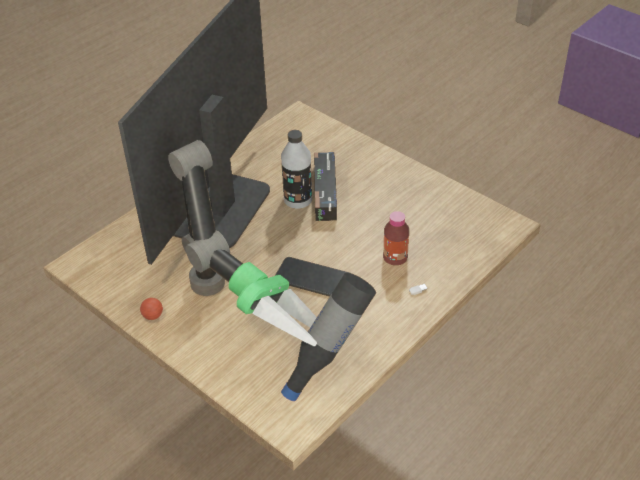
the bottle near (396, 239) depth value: 1.78m
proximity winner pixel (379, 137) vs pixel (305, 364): Pixel (305, 364)
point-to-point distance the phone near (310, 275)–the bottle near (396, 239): 0.18m
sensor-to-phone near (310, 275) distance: 1.81m
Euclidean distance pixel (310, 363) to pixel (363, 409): 0.96m
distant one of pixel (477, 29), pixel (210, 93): Pixel (477, 29)
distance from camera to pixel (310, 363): 1.47m
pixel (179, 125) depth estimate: 1.69m
